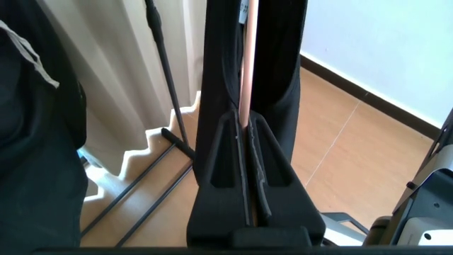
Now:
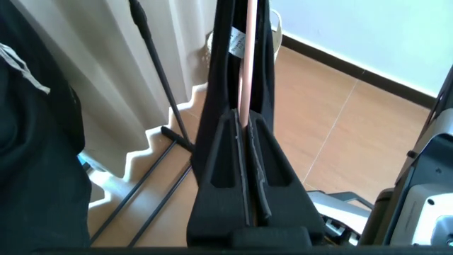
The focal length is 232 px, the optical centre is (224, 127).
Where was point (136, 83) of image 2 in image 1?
[142, 84]
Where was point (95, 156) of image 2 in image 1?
[93, 152]
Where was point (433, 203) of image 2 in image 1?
[430, 238]
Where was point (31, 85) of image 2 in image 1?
[41, 78]
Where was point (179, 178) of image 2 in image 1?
[175, 181]
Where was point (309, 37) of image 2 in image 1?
[316, 55]
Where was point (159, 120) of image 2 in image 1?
[161, 121]
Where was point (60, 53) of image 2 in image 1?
[72, 48]
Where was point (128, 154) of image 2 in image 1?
[126, 152]
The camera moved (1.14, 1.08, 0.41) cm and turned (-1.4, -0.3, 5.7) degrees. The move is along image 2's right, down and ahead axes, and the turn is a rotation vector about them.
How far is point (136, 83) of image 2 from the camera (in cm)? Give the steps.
Match in image 1: (142, 84)
Lens distortion: small
Corrected for the turn = (142, 84) rotated by (1.4, 0.3, -5.7) degrees = (139, 87)
Shift in y = 87 − 83 = 4 px, too small to triangulate
Estimated depth ≈ 97.7 cm
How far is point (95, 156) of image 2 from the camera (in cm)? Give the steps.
Match in image 1: (93, 152)
Lens distortion: small
Corrected for the turn = (93, 152) rotated by (1.4, 0.3, -5.7) degrees = (98, 159)
Shift in x = 98 − 95 = 3 px, too small to triangulate
Estimated depth ≈ 95.1 cm
